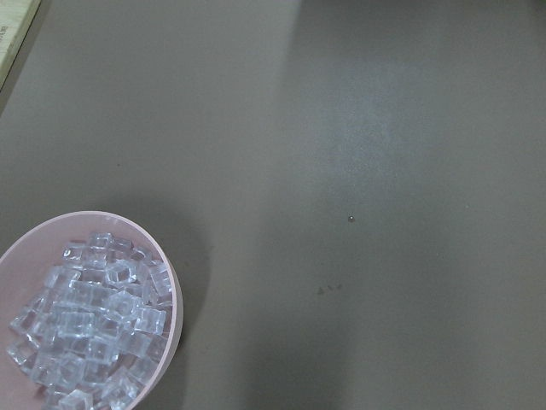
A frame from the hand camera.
In the photo, is the ice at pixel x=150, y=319 right or left of the bowl at pixel x=26, y=262? right
Is a finger opening of 0.04 m wide enough for the ice? Yes
